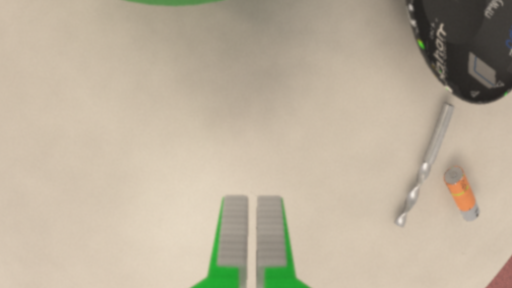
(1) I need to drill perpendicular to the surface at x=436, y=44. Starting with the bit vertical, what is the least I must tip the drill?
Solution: Roughly 34 deg.
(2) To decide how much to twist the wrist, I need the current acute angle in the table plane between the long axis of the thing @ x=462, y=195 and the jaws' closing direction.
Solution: Roughly 46 deg.
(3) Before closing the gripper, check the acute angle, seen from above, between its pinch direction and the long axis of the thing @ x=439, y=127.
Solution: Roughly 77 deg.
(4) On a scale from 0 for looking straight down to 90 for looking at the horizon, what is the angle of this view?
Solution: Roughly 24 deg.
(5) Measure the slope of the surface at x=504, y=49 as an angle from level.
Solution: Roughly 41 deg.
